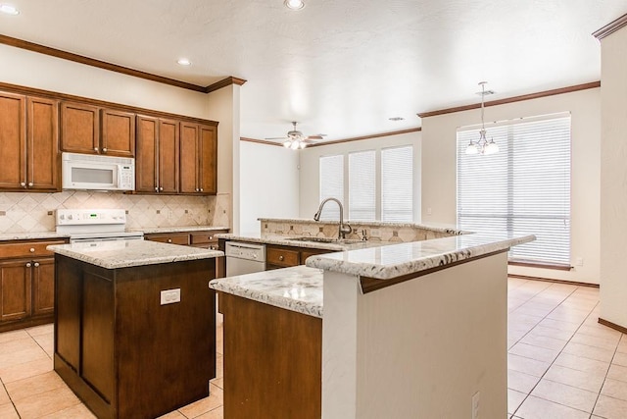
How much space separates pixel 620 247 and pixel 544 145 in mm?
2553

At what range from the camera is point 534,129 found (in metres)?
5.69

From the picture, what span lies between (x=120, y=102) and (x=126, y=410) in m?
3.70

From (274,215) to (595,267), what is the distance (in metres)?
6.80

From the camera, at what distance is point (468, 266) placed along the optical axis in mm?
1521

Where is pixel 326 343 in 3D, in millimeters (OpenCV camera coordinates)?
(37, 372, 1024)

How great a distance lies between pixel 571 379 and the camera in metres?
2.62

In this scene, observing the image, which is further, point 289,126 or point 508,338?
point 289,126

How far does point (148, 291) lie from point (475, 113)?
5871mm

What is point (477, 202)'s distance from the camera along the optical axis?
20.6ft

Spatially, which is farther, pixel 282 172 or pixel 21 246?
pixel 282 172

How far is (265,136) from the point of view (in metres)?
8.96

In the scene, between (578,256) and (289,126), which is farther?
(289,126)

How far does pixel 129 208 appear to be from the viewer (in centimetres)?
478

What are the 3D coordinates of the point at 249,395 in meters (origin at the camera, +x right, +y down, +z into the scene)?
(-0.24, 0.68, 1.36)

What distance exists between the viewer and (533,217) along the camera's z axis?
18.7 ft

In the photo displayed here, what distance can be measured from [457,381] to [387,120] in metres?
6.45

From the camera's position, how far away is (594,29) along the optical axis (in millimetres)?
3555

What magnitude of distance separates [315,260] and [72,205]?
433 cm

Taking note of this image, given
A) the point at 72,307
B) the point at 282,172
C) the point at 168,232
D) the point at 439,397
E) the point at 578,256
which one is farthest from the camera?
the point at 282,172

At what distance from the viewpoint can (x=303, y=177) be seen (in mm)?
10375

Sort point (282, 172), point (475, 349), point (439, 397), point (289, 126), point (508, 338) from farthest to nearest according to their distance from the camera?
point (282, 172), point (289, 126), point (508, 338), point (475, 349), point (439, 397)

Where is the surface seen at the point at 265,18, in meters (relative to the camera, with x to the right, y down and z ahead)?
(-0.43, -1.71, 3.31)
